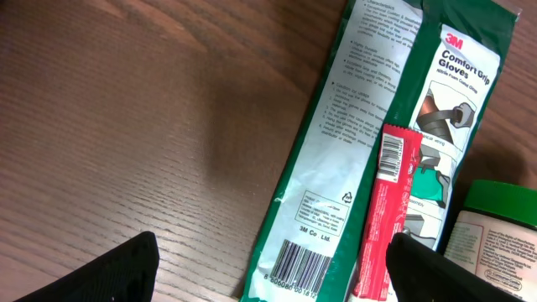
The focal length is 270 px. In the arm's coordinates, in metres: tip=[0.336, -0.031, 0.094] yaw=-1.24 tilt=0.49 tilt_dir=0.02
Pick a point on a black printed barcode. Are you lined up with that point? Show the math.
Black printed barcode: at (300, 267)
Going straight down, the gripper lands at: (245, 197)
Offset right in the image ≈ 0.039 m
Offset up in the image ≈ -0.047 m
Image right, in the arm's axes = (cos(yaw), sin(yaw)) = (cos(-1.24), sin(-1.24)) = (0.325, -0.946)
Image up, in the arm's axes = (-sin(yaw), cos(yaw)) = (0.946, 0.325)
Move = offset right * image right + offset up * image up = 0.039 * (0.325, -0.946) + (-0.047) * (0.946, 0.325) = (-0.032, -0.052) m
Goal = tip + move = (0.336, -0.031) + (-0.032, -0.052) = (0.304, -0.083) m
Length of the move = sqrt((-0.032)^2 + (-0.052)^2) = 0.061 m
Lined up (within 0.02 m)? 0.061 >= 0.02, so no
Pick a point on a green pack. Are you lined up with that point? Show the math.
Green pack: at (418, 54)
Going straight down, the gripper lands at: (245, 197)
Offset right in the image ≈ 0.125 m
Offset up in the image ≈ 0.107 m
Image right, in the arm's axes = (cos(yaw), sin(yaw)) = (cos(-1.24), sin(-1.24)) = (0.325, -0.946)
Image up, in the arm's axes = (-sin(yaw), cos(yaw)) = (0.946, 0.325)
Move = offset right * image right + offset up * image up = 0.125 * (0.325, -0.946) + 0.107 * (0.946, 0.325) = (0.142, -0.083) m
Goal = tip + move = (0.336, -0.031) + (0.142, -0.083) = (0.478, -0.114) m
Length of the move = sqrt(0.142^2 + (-0.083)^2) = 0.164 m
Lined up (within 0.02 m)? 0.164 >= 0.02, so no
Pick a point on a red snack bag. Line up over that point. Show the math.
Red snack bag: at (401, 139)
Going straight down, the gripper lands at: (245, 197)
Offset right in the image ≈ 0.110 m
Offset up in the image ≈ 0.044 m
Image right, in the arm's axes = (cos(yaw), sin(yaw)) = (cos(-1.24), sin(-1.24)) = (0.325, -0.946)
Image up, in the arm's axes = (-sin(yaw), cos(yaw)) = (0.946, 0.325)
Move = offset right * image right + offset up * image up = 0.110 * (0.325, -0.946) + 0.044 * (0.946, 0.325) = (0.077, -0.090) m
Goal = tip + move = (0.336, -0.031) + (0.077, -0.090) = (0.413, -0.121) m
Length of the move = sqrt(0.077^2 + (-0.090)^2) = 0.118 m
Lined up to begin with (within 0.02 m)? 0.118 >= 0.02, so no
